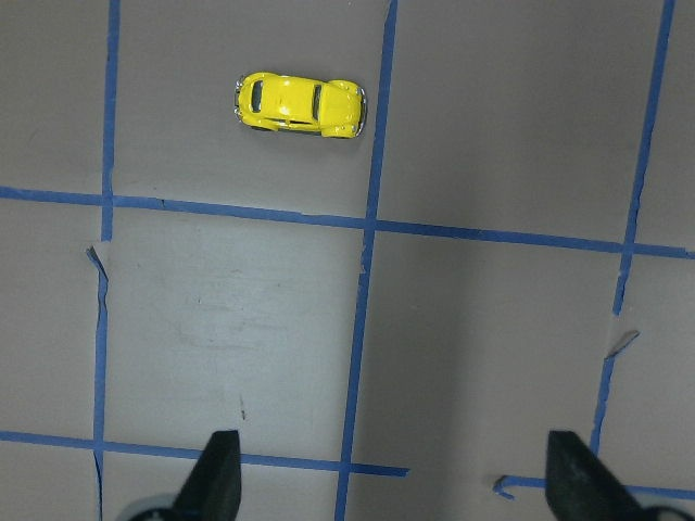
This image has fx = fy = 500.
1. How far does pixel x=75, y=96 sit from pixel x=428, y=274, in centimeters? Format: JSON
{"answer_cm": 35.7}
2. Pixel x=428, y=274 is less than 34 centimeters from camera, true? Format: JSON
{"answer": false}
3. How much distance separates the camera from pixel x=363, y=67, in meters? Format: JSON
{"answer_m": 0.448}
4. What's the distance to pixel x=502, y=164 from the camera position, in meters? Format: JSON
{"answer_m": 0.458}
